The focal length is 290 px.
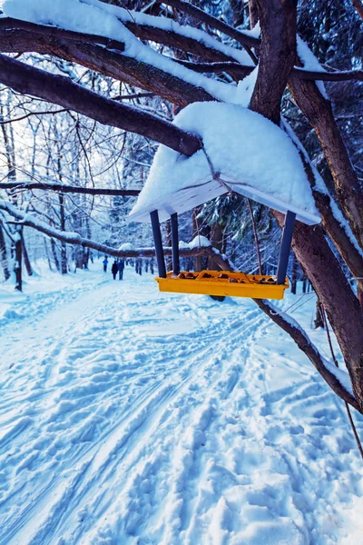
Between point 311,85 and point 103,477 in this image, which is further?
point 103,477

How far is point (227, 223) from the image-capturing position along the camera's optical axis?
7695 millimetres

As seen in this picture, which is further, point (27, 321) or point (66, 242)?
point (27, 321)

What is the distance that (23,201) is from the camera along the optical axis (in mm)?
8445

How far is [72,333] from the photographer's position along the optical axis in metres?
6.69

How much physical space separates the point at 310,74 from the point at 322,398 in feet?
13.8

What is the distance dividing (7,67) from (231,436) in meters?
3.60

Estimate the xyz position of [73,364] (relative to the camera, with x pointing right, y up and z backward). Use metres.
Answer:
(-1.82, -1.56, -4.95)

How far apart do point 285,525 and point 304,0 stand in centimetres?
483

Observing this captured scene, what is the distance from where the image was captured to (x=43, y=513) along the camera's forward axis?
2.34m

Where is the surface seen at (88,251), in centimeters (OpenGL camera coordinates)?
(-866, 199, -2723)

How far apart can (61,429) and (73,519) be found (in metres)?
1.16

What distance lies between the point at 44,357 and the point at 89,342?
3.18 feet

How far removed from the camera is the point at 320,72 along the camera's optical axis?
1.61m

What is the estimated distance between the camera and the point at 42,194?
706cm

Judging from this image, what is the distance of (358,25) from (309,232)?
398cm

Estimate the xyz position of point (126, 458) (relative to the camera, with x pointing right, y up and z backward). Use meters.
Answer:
(-0.54, -1.84, -2.89)

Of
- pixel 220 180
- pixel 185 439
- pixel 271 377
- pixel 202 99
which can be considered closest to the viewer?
pixel 220 180

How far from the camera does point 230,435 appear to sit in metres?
3.29

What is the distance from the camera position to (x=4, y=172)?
429cm

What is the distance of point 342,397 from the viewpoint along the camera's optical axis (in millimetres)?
2188

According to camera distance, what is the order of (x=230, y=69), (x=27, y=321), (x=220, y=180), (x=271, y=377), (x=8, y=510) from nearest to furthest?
(x=220, y=180) → (x=230, y=69) → (x=8, y=510) → (x=271, y=377) → (x=27, y=321)
